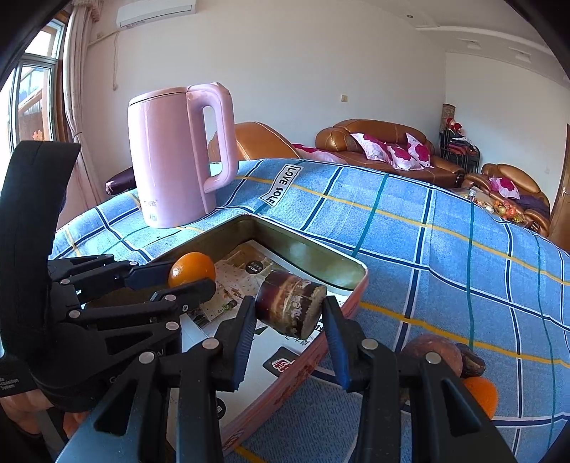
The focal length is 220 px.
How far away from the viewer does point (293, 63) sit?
1.71 meters

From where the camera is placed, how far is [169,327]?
9.0 cm

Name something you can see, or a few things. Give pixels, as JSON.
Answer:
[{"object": "sunlit window", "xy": [32, 103]}]

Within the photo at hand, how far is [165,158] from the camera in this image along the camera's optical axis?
259 millimetres

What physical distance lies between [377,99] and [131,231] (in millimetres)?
3095

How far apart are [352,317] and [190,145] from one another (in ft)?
0.98

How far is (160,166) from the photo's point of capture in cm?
26.3

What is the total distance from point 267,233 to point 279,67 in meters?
2.33

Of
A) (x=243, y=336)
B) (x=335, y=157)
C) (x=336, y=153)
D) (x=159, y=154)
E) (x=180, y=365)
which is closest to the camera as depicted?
(x=180, y=365)

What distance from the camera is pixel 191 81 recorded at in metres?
1.47

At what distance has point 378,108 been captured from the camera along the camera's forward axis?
2329 millimetres

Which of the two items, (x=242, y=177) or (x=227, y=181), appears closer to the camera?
(x=227, y=181)

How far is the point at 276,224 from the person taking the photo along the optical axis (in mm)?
216

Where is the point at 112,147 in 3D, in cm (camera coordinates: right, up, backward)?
(-166.5, 93.0, -141.3)

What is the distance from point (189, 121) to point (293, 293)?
11.07 inches

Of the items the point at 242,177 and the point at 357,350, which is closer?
the point at 357,350

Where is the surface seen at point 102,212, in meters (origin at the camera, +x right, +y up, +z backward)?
(-0.352, 0.063, -0.303)

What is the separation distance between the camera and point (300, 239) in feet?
0.66
